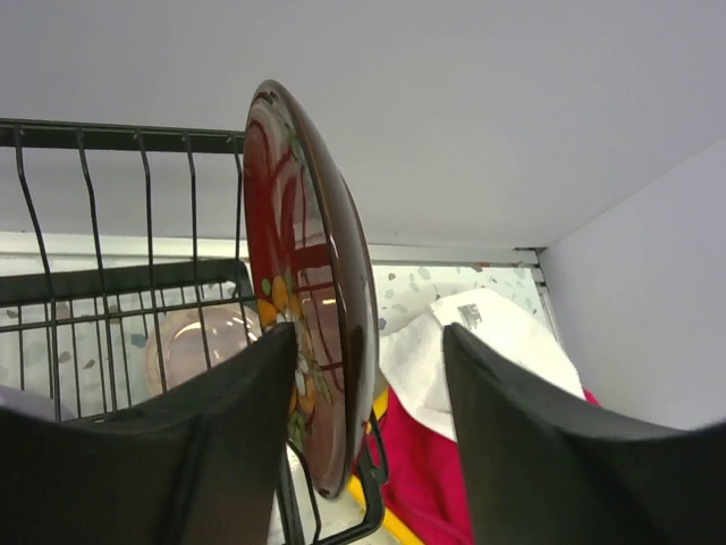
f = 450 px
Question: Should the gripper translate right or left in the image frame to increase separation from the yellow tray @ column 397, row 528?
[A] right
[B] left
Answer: B

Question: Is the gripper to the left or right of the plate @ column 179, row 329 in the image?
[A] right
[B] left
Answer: A

